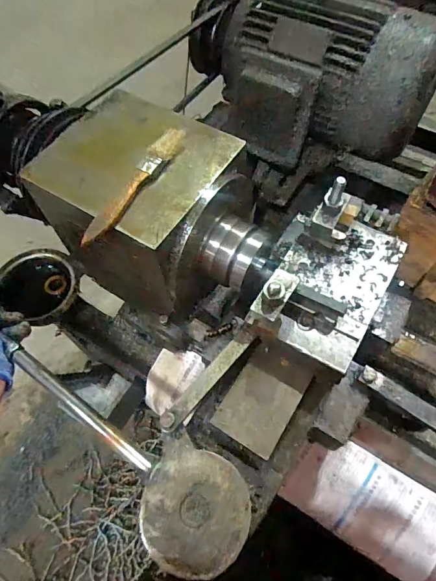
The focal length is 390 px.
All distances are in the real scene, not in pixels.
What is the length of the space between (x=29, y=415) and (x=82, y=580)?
50.3 centimetres

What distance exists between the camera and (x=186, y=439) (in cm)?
38.1

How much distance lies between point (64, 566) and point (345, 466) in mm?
992

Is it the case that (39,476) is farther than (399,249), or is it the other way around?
(39,476)

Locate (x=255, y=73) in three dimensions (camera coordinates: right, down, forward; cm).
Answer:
(5.0, -28.7, 51.3)

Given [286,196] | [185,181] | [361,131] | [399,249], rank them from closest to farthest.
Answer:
1. [185,181]
2. [399,249]
3. [361,131]
4. [286,196]

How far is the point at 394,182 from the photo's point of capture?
755mm

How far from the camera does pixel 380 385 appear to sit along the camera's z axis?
1.353 ft

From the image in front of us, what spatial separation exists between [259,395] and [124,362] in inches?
11.92

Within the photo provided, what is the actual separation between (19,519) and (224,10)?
54.08 inches

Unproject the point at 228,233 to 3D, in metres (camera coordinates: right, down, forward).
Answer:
(0.011, -0.057, 0.391)

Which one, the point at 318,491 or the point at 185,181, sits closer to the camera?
the point at 185,181

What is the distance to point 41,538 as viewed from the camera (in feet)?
3.654

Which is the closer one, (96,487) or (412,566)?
(412,566)

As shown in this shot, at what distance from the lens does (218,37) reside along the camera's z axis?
630 millimetres

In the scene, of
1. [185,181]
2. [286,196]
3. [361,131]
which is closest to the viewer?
[185,181]

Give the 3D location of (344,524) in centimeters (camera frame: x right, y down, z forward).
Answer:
(15.7, 29.2, 48.2)

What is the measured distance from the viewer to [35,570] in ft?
3.524

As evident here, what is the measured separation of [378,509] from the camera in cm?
47.3

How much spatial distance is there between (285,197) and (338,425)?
0.364 metres

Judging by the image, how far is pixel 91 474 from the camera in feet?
3.877

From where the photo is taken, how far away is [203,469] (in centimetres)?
36.8

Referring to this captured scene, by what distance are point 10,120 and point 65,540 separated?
3.702 ft
